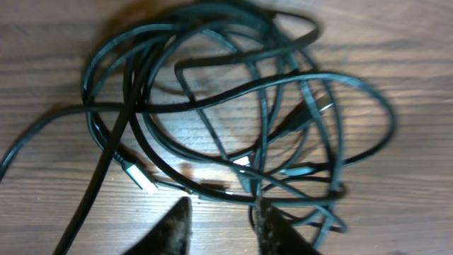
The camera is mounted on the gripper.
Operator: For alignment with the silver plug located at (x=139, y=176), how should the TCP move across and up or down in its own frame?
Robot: 6 centimeters left, 3 centimeters down
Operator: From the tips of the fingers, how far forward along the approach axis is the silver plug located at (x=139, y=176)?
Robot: about 6 centimeters
